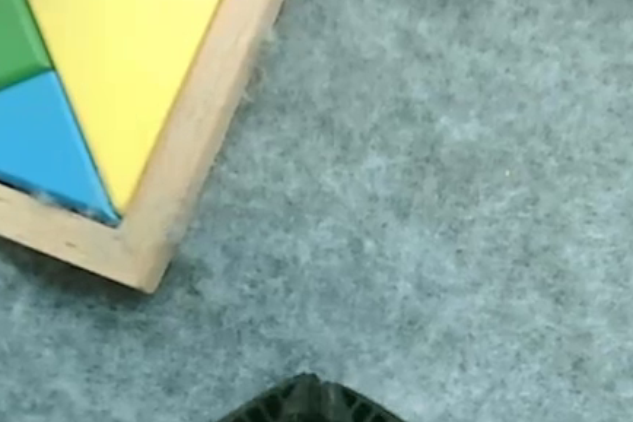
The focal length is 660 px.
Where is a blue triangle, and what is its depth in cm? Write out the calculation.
Position in the image: (19, 137)
Edges: (6, 183), (49, 71)
Span in pixels = √((49 - 6)² + (183 - 71)²) = 120 px
Actual span ≈ 2.4 cm
Distance from the camera = focal length × actual span / span in pixels = 660 × 2.4 / 120 = 13.2 cm
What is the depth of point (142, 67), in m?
0.134
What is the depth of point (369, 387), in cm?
13.6
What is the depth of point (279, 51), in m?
0.145
